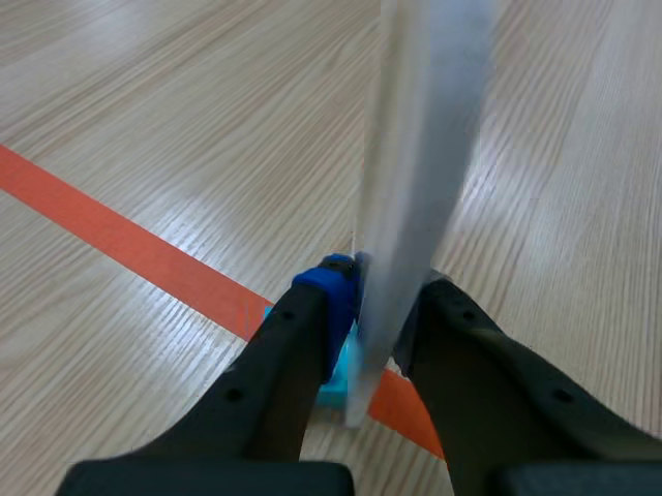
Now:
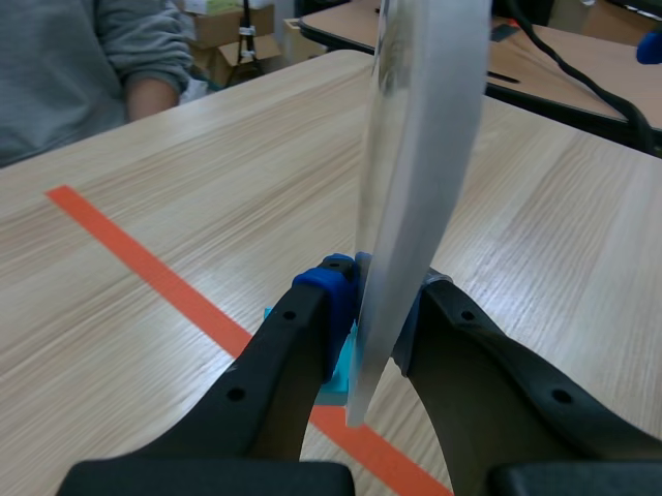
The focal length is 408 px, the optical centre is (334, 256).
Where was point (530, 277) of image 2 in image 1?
[505, 115]
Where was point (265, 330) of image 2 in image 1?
on the gripper
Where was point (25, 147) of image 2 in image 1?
out of view
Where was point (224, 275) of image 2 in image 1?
[91, 150]
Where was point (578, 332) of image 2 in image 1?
[570, 174]
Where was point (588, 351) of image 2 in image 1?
[582, 195]
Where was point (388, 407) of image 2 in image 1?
hidden
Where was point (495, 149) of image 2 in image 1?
out of view
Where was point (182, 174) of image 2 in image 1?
[25, 26]
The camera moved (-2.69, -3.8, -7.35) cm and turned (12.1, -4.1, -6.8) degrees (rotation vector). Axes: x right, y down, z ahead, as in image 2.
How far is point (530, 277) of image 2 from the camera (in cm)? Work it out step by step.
In image 1: (505, 115)
Lens distortion: small
With the camera's turn undone = (505, 115) rotated by (-12.1, 4.1, 6.8) degrees = (542, 225)
Disparity in y = 225 - 277 = -52 px
Pixels from centre = 225 - 256 = -31 px
Depth = (focal length * move down - pixels from centre * move ahead) / disparity = (408 * (-3.8) - (-31) * (-7.35)) / (-52) = (-1550.4 - 227.85) / (-52) = -1778.25 / (-52) = 34.2 cm
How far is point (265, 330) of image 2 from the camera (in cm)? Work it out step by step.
In image 1: it moves with the camera, so can't triangulate
Depth: about 8.9 cm
